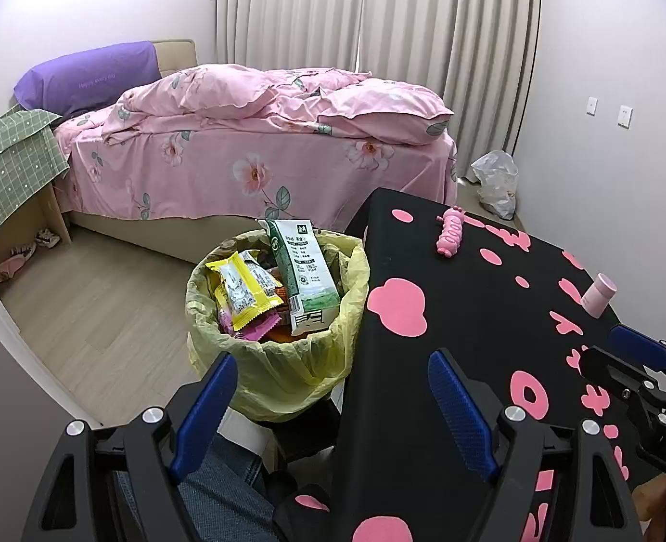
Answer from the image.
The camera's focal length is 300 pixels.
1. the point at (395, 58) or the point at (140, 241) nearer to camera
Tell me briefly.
The point at (140, 241) is the nearer one.
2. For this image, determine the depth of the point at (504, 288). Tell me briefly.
The depth is 37.8 cm.
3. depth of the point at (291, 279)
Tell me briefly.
Maybe 35.1 cm.
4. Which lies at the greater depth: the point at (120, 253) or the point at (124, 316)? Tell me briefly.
The point at (120, 253), it's more distant.
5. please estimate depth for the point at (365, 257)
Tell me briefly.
About 38.5 cm.
